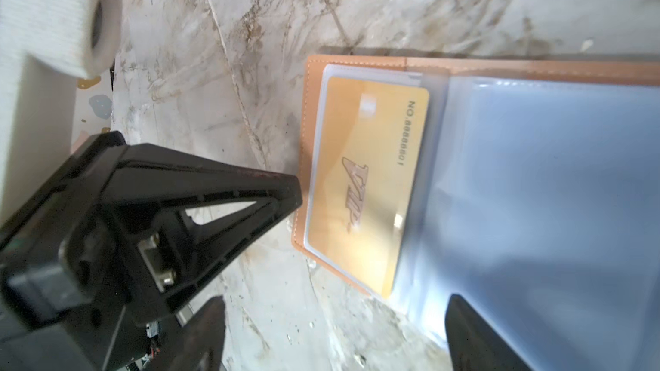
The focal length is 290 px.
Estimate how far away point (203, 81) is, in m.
0.249
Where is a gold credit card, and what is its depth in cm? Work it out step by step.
Pixel: (374, 114)
Edge pixels: (353, 277), (379, 82)
Span in pixels = sqrt((379 - 353)^2 + (277 - 82)^2) = 197 px
Physical span: about 8.7 cm
Distance = focal length * physical span / span in pixels = 290 * 8.7 / 197 = 12.8 cm
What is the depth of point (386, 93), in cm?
12.6
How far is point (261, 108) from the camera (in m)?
0.197
